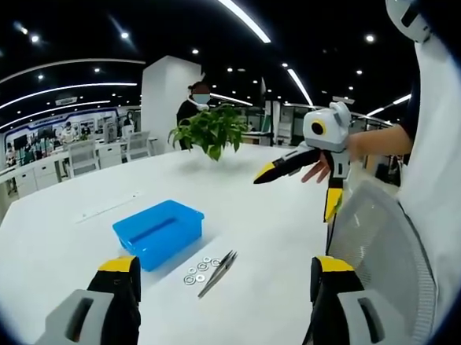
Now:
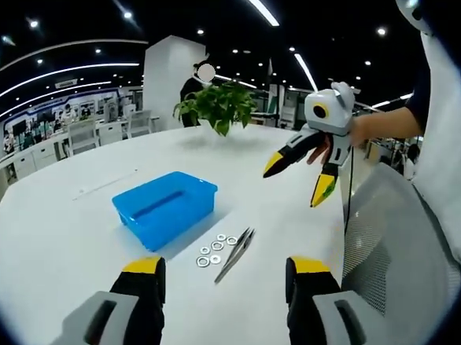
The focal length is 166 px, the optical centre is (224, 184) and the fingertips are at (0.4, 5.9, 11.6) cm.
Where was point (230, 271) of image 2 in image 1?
[213, 288]
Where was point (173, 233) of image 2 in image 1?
[165, 256]
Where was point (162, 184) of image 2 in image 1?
[156, 212]
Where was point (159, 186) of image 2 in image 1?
[154, 214]
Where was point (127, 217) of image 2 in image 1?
[125, 241]
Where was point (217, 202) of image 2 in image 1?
[205, 228]
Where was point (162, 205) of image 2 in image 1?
[156, 231]
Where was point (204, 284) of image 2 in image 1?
[189, 299]
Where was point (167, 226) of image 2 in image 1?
[159, 250]
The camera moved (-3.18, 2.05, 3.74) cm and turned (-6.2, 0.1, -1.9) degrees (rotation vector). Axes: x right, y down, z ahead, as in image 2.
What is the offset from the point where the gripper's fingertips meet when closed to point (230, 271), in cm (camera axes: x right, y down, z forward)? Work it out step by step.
In image 1: (213, 288)
Lens distortion: too large to triangulate
Depth by eye ≈ 20.2 cm
Right of the camera ≈ 0.8 cm
Down from the camera ≈ 11.7 cm
From the fingertips = (right, down, depth) - fingertips = (0.8, 11.7, 20.2) - (0.4, 5.9, 11.6) = (0.4, 5.8, 8.6) cm
Between the fingers? no
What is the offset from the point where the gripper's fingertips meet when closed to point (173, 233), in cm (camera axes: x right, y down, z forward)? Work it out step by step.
In image 1: (165, 256)
Lens distortion: too large to triangulate
Depth by eye ≈ 24.4 cm
Right of the camera ≈ -8.0 cm
Down from the camera ≈ 7.7 cm
From the fingertips = (right, down, depth) - fingertips = (-8.0, 7.7, 24.4) - (0.4, 5.9, 11.6) = (-8.4, 1.8, 12.8) cm
Between the fingers? no
